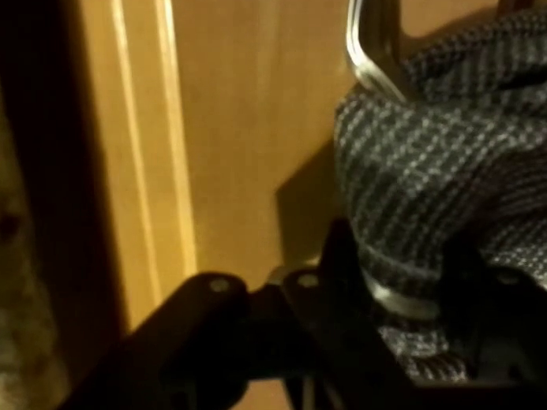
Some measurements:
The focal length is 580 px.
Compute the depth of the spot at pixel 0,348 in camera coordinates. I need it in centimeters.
About 11.9 centimeters.
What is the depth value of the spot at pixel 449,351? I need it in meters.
About 0.145 meters.
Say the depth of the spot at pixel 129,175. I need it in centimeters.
About 14.4 centimeters.
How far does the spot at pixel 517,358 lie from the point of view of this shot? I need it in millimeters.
About 96 millimeters.
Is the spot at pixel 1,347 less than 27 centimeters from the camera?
Yes.
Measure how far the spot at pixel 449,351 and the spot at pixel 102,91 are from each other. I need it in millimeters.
About 105 millimeters.
